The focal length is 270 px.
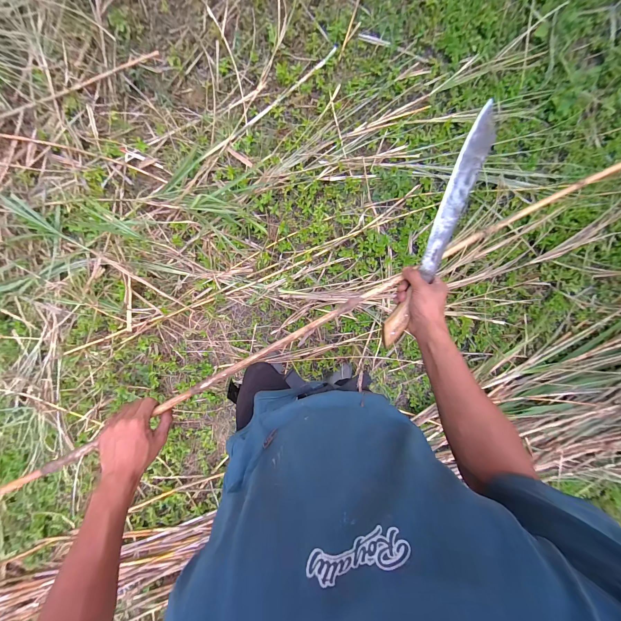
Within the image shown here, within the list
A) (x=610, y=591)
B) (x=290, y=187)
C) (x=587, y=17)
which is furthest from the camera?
(x=587, y=17)

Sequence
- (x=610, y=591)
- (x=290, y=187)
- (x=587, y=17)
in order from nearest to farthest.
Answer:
1. (x=610, y=591)
2. (x=290, y=187)
3. (x=587, y=17)

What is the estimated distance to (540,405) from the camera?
137.0 centimetres

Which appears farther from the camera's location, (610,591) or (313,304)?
(313,304)

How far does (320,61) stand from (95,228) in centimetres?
139.0

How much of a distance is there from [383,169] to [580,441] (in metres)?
1.58

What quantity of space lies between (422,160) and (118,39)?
5.380 ft

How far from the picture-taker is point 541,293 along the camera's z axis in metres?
1.42

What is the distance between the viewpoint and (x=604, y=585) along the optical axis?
17.7cm

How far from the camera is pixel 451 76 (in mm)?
1370

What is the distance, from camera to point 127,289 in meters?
1.32

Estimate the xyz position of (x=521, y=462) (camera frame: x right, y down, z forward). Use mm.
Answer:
(268, 193, 346)

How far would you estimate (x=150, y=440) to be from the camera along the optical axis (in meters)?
0.45

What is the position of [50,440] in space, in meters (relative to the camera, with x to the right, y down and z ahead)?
(-1.408, 0.706, 1.475)

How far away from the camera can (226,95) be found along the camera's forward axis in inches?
53.35

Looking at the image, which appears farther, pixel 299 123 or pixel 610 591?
pixel 299 123

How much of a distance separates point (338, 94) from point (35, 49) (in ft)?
4.99

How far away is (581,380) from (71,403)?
262.3cm

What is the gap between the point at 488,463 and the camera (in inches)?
14.01

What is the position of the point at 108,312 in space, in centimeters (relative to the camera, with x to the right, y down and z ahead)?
(-100.8, 0.9, 135.5)

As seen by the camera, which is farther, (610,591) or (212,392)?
(212,392)

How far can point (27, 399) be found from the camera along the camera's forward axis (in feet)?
4.79

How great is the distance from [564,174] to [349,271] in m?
1.32
